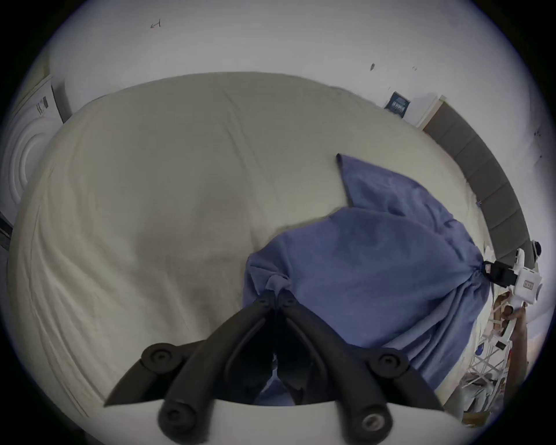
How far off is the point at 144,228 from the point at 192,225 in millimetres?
52

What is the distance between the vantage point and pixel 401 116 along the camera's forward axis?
2.365ft

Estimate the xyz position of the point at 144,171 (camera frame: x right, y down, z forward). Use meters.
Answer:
(-0.168, -0.065, 0.154)

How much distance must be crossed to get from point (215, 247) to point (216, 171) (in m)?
0.090

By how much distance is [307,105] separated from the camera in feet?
1.086

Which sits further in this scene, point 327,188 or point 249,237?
point 327,188

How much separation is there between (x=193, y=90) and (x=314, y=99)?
325mm

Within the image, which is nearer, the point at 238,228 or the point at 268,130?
the point at 238,228

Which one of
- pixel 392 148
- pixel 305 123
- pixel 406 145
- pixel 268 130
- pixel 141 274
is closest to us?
pixel 141 274

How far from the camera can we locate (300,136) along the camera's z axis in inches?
9.58

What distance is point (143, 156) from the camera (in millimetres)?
164

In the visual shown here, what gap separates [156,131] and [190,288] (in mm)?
251

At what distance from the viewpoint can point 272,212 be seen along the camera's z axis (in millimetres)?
166

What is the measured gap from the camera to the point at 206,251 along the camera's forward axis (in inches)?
5.32

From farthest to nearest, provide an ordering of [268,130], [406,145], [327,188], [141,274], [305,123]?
[406,145], [305,123], [268,130], [327,188], [141,274]

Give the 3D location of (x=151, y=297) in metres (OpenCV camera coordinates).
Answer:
(-0.109, 0.064, 0.105)

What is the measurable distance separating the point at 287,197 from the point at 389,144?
37.5 centimetres

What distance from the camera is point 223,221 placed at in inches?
5.91

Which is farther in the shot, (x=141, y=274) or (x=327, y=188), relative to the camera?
(x=327, y=188)

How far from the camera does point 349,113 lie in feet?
1.241

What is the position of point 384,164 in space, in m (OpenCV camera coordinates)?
(0.217, -0.120, 0.276)

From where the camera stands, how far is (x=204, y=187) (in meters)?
0.162

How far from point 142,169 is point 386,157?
1.454ft
